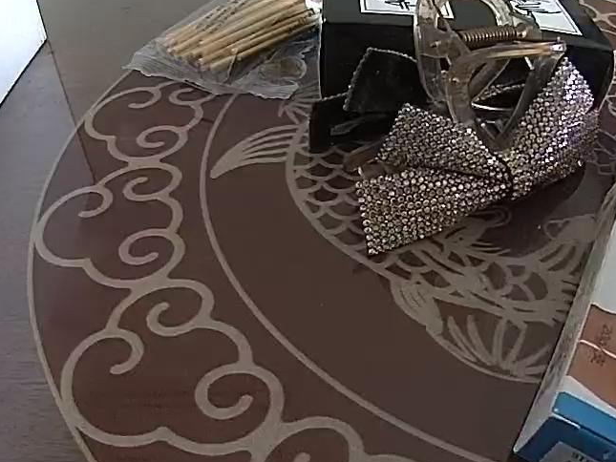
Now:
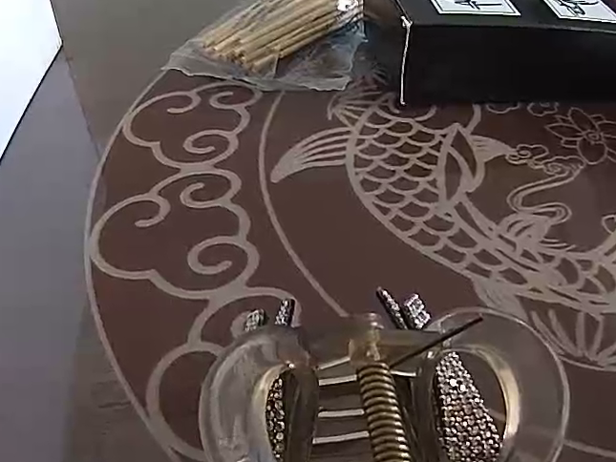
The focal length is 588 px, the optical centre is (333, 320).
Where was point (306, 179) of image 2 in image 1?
[244, 176]
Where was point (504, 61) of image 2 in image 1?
hidden
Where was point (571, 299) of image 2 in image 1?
[494, 305]
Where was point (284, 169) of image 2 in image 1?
[224, 165]
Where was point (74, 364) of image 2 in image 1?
[5, 344]
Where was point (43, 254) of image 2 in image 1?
out of view
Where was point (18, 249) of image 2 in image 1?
out of view
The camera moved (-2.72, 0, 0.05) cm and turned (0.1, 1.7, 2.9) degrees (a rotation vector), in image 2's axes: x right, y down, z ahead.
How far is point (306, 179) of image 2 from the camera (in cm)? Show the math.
Match in image 1: (244, 176)
Lens distortion: small
Corrected for the turn = (244, 176) rotated by (-0.1, -1.7, -2.9) degrees = (219, 182)
Parallax in x = 219 - 306 = -87 px
Pixels from centre = 219 - 333 = -114 px
Depth = (focal length * move right - pixels from centre * move ahead) / parallax = (588 * (-2.72) - (-114) * 0.05) / (-87) = (-1599.36 - (-5.7)) / (-87) = -1593.66 / (-87) = 18.3 cm
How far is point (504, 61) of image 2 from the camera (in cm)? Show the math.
Match in image 1: hidden, so can't triangulate
Depth by eye: about 18.7 cm
